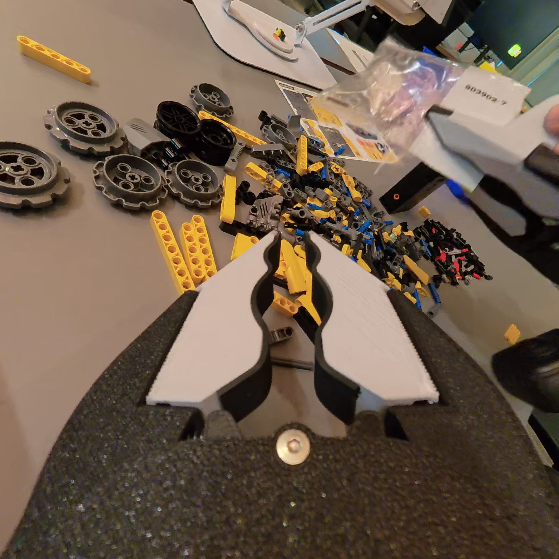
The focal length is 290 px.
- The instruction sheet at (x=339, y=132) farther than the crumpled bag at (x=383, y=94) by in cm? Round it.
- 21 cm.
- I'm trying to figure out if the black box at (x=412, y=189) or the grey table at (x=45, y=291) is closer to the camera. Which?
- The grey table.
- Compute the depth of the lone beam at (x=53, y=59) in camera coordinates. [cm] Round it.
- 19 cm.
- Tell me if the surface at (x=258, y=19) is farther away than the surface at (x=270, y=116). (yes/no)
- Yes.
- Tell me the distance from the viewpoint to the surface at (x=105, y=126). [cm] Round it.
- 18 cm.
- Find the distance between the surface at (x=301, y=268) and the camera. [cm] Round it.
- 21 cm.
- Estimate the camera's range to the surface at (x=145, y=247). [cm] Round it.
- 17 cm.
